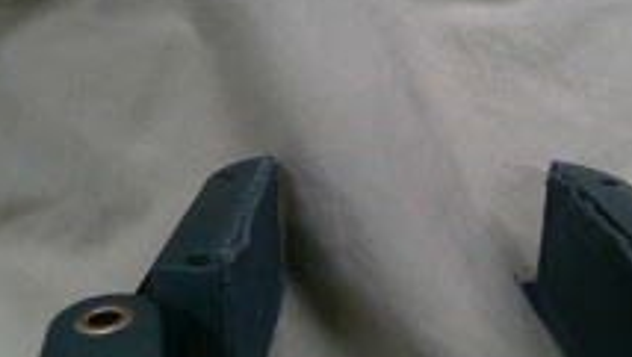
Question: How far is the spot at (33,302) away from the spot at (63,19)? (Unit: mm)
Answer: 63 millimeters

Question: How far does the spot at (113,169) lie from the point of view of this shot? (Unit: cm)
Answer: It's roughly 11.5 centimeters from the lens.

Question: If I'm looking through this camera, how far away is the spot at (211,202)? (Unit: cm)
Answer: Close to 8.7 centimeters.

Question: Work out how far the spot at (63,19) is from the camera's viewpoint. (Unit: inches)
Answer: Looks like 5.4 inches.

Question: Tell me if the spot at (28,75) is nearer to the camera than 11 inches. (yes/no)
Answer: yes

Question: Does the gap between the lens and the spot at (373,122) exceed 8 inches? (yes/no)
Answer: no

